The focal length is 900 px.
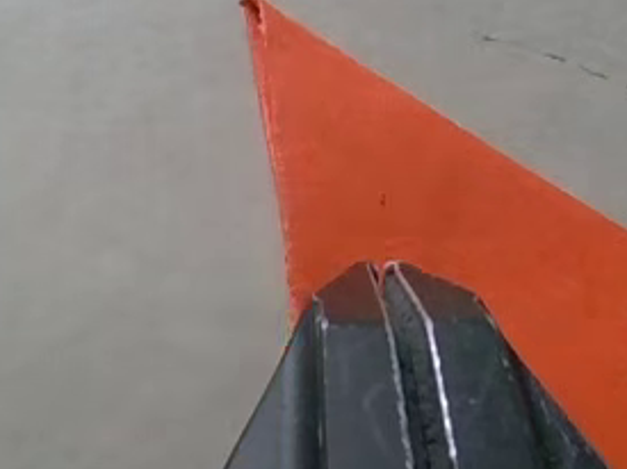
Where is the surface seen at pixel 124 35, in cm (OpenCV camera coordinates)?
(-2.7, -2.9, 12.8)

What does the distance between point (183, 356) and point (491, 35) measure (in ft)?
0.24

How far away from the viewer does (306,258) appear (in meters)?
0.11

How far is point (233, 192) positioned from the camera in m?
0.11

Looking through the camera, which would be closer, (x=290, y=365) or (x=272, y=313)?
(x=290, y=365)

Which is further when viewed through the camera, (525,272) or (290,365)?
(525,272)

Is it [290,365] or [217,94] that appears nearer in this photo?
[290,365]

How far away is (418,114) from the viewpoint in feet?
0.42

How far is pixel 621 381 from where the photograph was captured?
0.335ft

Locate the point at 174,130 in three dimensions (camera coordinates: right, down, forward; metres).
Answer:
(-0.018, -0.014, 0.119)

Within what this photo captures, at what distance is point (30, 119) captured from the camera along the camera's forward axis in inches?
4.62

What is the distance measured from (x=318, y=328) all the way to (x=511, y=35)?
78 millimetres

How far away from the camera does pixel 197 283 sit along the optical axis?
0.11 metres

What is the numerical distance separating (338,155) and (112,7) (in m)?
0.04

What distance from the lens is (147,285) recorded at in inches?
4.12

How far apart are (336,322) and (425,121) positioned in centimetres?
5.6

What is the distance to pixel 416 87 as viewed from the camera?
0.13 metres

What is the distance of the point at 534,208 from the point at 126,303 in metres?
0.06

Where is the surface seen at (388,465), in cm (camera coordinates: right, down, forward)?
(0.5, 1.6, 6.3)

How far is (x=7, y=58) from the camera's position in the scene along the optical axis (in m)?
0.12

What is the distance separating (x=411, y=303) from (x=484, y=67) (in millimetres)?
63
